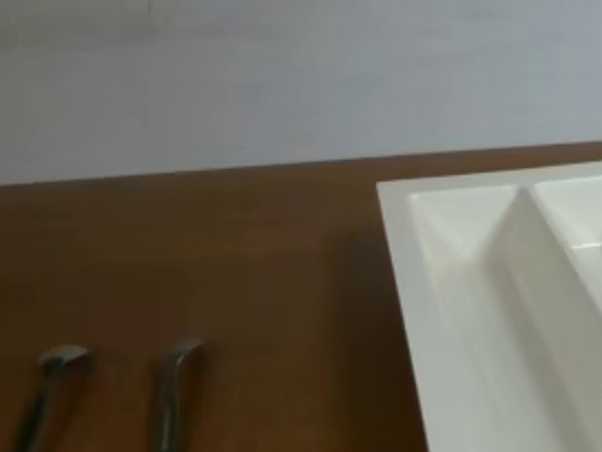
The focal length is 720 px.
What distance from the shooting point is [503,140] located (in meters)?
0.604

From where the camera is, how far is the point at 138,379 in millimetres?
391

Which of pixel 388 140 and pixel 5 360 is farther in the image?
pixel 388 140

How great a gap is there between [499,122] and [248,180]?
0.215m

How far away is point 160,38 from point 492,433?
1.331 feet

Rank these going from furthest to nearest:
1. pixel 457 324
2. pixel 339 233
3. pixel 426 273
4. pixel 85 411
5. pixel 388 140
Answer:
pixel 388 140 > pixel 339 233 > pixel 457 324 > pixel 85 411 > pixel 426 273

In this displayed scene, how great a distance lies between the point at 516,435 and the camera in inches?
12.80

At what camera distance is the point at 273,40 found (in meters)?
0.580

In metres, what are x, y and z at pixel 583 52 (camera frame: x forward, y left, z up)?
(0.567, -0.230, 0.142)

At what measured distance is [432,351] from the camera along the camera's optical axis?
0.971ft

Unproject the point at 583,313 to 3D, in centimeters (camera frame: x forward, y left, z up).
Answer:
(33.1, -13.6, -4.2)

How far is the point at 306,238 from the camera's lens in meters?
0.505

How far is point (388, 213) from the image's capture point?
0.422 metres

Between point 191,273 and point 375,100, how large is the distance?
8.72 inches

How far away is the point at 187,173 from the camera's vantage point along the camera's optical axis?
0.628 metres

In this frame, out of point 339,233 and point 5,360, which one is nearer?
point 5,360

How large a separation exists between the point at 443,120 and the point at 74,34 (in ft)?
0.987

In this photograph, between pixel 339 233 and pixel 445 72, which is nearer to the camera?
pixel 339 233

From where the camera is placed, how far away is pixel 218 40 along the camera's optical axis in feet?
1.913

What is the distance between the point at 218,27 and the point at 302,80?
0.076 m

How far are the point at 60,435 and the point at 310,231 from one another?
220 millimetres

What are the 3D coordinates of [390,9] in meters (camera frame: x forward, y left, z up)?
(0.564, -0.071, 0.169)

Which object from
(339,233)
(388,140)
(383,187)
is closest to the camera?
(383,187)
